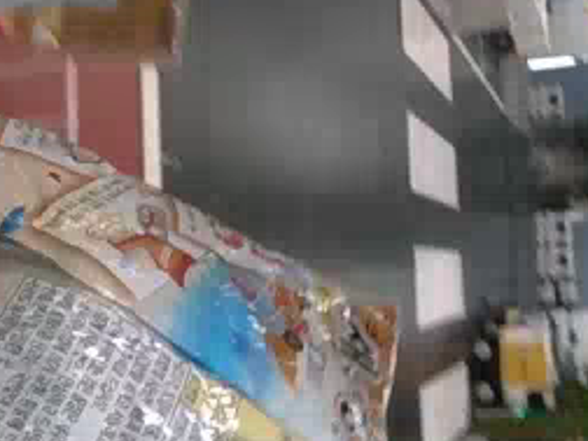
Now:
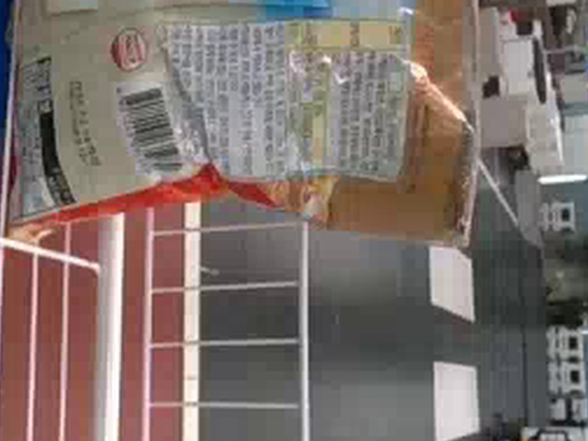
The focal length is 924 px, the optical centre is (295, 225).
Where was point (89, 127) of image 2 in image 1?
out of view
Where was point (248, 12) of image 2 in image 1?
out of view
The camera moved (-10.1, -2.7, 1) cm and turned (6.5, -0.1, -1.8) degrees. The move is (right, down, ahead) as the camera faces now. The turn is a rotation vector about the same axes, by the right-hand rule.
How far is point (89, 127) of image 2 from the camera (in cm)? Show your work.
Match in image 1: out of view, so can't triangulate
Depth by eye ≈ 33.7 cm
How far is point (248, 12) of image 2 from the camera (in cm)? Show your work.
Match in image 1: out of view, so can't triangulate
Depth by eye ≈ 32.4 cm
